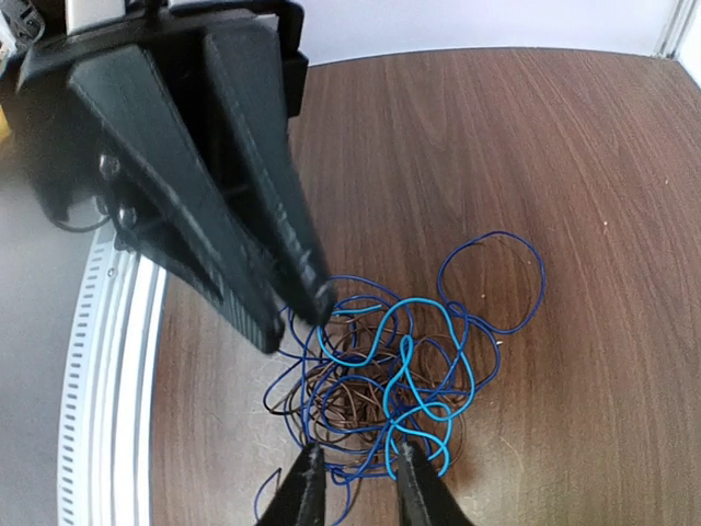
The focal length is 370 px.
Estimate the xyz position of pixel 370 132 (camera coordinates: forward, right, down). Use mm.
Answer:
(365, 15, -132)

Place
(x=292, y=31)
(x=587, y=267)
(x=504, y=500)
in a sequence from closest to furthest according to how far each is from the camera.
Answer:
(x=292, y=31)
(x=504, y=500)
(x=587, y=267)

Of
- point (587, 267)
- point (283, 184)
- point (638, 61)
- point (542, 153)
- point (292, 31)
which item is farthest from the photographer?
point (638, 61)

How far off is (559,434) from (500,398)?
54 mm

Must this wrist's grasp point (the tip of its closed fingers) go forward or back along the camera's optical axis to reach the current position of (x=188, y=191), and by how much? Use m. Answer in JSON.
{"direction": "back", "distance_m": 0.026}

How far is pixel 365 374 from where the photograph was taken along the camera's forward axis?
26.2 centimetres

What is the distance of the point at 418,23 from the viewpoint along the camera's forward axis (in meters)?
0.42

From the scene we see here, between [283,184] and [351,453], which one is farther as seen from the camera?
[351,453]

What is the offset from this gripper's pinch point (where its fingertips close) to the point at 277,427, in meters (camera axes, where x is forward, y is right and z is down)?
(0.162, -0.060, 0.070)

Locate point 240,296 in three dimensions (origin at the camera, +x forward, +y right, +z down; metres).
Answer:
(0.067, -0.022, 0.007)

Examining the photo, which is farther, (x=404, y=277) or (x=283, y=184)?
(x=404, y=277)

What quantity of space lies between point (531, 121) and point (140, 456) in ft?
1.63

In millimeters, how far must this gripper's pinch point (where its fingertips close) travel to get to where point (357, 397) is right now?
169

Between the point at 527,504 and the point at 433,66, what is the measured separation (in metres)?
0.45

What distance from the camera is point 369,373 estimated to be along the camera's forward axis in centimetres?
26.2

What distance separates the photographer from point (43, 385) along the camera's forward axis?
29.4 centimetres

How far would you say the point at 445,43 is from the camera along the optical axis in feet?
1.45

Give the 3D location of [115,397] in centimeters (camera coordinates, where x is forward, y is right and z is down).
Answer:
(28.1, -22.5, 12.7)

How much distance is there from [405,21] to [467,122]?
197 mm

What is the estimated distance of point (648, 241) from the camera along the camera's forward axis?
0.27 metres

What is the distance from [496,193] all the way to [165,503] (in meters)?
0.39

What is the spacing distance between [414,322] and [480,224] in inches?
4.01

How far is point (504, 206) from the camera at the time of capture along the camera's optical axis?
0.998 ft

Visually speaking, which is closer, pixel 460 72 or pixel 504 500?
pixel 504 500

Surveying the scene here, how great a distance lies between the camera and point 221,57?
0.08 metres

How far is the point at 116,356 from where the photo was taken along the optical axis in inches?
11.76

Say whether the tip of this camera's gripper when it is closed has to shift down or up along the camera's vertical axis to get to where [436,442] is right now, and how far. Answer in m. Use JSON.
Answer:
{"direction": "down", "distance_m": 0.070}
